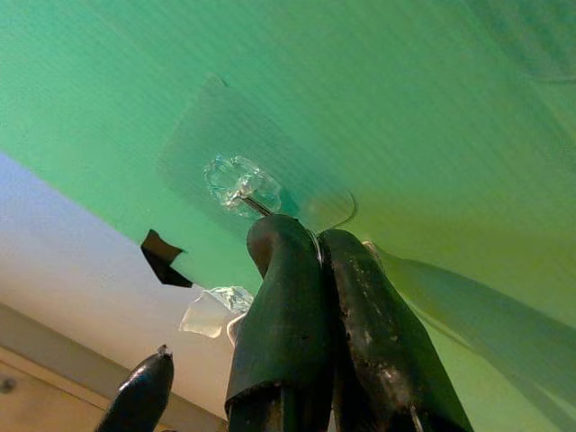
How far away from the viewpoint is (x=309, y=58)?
0.243 ft

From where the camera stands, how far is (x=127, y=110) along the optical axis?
0.360 feet

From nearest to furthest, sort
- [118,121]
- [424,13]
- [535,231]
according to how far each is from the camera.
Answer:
[424,13]
[535,231]
[118,121]

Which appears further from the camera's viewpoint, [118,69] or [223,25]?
[118,69]

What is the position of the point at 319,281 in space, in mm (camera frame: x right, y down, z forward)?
(6, 14, 74)

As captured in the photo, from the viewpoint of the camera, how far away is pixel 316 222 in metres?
0.115

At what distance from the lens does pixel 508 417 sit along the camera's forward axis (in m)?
0.176

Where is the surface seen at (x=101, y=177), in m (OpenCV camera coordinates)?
(-0.078, -0.014, 0.152)

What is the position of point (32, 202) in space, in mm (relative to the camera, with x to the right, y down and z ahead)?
(-153, -5, 218)

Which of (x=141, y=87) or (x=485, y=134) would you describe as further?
(x=141, y=87)

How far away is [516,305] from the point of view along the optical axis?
0.354 ft

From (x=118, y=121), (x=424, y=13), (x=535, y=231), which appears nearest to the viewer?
(x=424, y=13)

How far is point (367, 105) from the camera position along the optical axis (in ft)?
0.252

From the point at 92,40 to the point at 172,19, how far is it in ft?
0.094

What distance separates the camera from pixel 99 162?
0.142 meters

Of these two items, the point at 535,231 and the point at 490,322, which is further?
the point at 490,322

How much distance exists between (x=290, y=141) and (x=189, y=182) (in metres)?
0.048

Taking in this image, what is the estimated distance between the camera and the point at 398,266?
116 mm

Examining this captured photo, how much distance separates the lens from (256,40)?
76 mm

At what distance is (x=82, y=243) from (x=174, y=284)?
80mm

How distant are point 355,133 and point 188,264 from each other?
5.22 inches

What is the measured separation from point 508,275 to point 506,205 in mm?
28

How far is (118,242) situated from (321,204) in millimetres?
150
